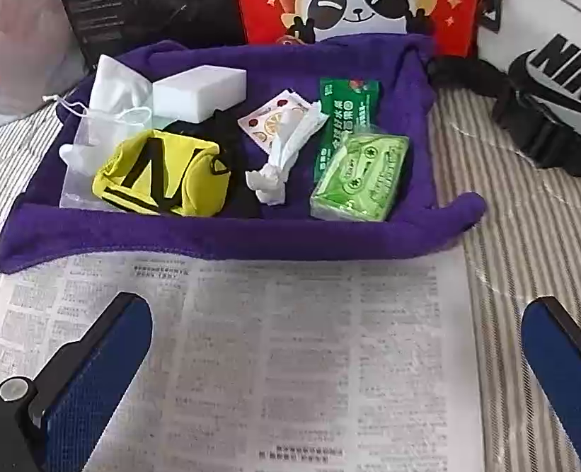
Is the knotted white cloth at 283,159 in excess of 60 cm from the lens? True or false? False
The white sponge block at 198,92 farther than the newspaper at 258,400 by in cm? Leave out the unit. 7.9
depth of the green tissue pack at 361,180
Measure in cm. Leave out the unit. 29.2
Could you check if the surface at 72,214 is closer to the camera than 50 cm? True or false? True
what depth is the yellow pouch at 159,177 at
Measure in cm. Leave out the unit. 33.4
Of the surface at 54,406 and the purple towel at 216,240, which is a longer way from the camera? purple towel at 216,240
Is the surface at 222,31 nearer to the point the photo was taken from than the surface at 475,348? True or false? False
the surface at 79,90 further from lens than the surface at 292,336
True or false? True
